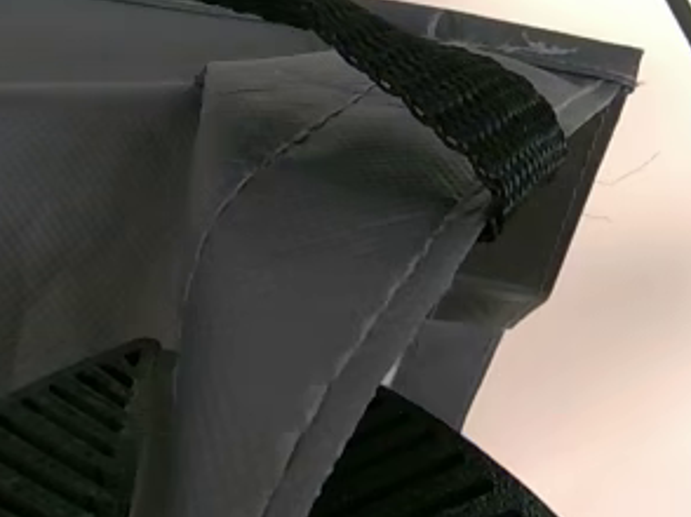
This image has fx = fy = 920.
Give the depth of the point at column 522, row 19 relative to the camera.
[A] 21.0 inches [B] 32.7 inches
A
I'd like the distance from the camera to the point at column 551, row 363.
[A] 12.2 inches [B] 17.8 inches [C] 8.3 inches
B
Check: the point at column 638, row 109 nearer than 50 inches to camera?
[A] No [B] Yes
B
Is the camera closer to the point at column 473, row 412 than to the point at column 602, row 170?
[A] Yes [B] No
A
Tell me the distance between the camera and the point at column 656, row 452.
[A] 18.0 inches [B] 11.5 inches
A
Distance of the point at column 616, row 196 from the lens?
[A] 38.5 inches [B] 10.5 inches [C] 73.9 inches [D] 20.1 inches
D
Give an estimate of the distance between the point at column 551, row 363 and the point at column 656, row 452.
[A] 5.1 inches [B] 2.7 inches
B
